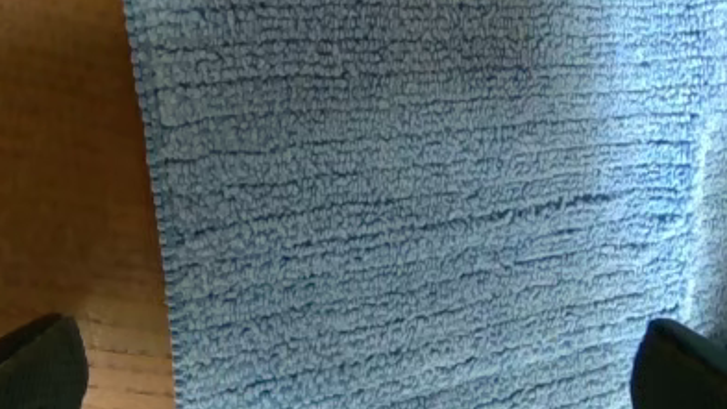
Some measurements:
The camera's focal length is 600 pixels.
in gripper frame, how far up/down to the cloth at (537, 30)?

2.9 centimeters up.

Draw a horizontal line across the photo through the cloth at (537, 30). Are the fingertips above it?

No.

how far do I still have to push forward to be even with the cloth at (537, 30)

Approximately 7.8 centimeters.

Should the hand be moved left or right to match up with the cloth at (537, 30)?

Right.

